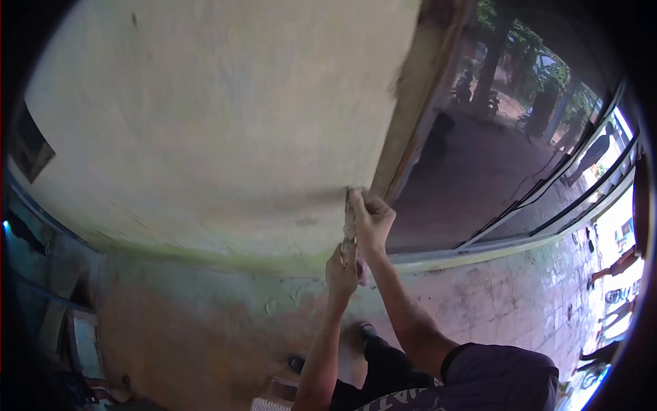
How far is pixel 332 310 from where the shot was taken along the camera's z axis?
385 millimetres

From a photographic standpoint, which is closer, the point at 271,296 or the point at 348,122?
the point at 348,122

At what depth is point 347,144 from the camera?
296 millimetres

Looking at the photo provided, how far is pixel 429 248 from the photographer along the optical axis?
197.5 centimetres

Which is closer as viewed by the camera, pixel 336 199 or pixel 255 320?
pixel 336 199

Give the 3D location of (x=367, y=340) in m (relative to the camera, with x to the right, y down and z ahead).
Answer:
(0.245, 0.854, 1.131)

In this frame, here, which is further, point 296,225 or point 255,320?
point 255,320

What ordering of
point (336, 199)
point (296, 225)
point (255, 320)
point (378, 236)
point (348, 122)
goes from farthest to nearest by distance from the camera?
point (255, 320) > point (296, 225) > point (336, 199) > point (378, 236) > point (348, 122)

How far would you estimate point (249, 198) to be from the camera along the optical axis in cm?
41.7

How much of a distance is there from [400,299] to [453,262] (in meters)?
1.072

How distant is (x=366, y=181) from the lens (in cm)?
38.5

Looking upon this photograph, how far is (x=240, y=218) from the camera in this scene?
0.515 meters

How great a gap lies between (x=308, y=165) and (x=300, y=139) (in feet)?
0.207

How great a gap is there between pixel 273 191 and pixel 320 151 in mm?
143

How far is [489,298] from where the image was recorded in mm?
1262

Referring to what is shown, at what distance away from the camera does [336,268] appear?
1.382 feet

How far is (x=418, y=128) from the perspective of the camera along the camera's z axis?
0.967 ft

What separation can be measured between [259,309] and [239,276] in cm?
25.5

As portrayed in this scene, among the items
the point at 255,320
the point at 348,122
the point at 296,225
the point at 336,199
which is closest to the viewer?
the point at 348,122

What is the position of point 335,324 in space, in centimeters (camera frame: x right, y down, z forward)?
(1.3, 23.7, 37.9)

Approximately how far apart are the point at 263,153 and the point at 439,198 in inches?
71.60

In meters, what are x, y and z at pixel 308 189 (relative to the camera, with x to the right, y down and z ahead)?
(-0.038, -0.033, 0.404)

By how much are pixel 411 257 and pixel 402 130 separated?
35.07 inches
